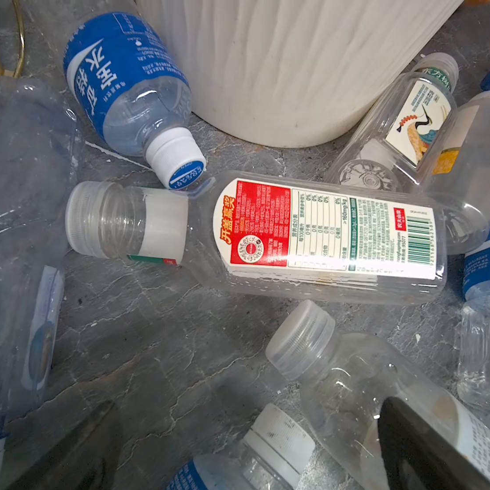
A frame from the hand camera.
1. Assess: does a 0.012 m forward motion of the gripper take the fingertips past the ribbed white cap at [280, 442]?
No.
2. If the goal is to widen the gap to the blue-labelled bottle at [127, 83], should the gripper travel up or down in the image?
Down.
3. which side of the image does the blue-labelled bottle need to move toward to line up with the gripper?
Right.
4. Does the gripper lie to the right of the ribbed white cap at [280, 442] in the frame?
No.
5. To get to the ribbed white cap at [280, 442], does the blue-labelled bottle need to travel up or down in the frame?
Down.
